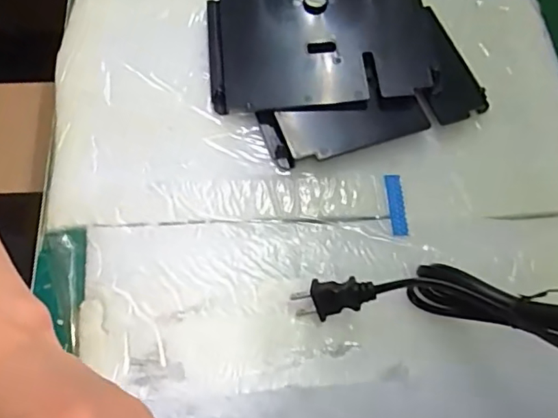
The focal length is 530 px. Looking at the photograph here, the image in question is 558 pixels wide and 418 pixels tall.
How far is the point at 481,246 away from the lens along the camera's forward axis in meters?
0.392

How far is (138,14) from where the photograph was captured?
0.485 metres

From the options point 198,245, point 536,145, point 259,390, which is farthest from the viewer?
point 536,145

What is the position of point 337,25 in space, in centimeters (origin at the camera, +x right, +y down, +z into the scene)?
(4.9, -15.5, 44.8)

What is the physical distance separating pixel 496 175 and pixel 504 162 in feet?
0.045

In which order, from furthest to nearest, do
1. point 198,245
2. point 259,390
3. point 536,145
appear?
point 536,145 > point 198,245 > point 259,390

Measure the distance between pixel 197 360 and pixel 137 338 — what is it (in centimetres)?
4.3

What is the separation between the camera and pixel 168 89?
1.434 feet

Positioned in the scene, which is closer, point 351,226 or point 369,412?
point 369,412

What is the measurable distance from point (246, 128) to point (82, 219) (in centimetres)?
14.2

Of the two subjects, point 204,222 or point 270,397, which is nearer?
point 270,397

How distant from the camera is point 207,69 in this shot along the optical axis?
44.3 cm

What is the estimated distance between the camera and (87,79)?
43.7 centimetres

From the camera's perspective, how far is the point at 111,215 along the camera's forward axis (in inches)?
15.25

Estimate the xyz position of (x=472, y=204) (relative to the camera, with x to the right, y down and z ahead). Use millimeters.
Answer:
(146, -3, 408)

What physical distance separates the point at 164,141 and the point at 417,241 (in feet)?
0.680

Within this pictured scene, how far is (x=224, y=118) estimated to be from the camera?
0.428 m

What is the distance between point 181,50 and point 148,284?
0.204 m

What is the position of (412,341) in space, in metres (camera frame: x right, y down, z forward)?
(0.091, 0.090, 0.368)

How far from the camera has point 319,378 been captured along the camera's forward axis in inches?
13.93

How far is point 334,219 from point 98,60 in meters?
0.238

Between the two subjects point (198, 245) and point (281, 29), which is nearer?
point (198, 245)

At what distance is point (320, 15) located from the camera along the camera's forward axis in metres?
0.451
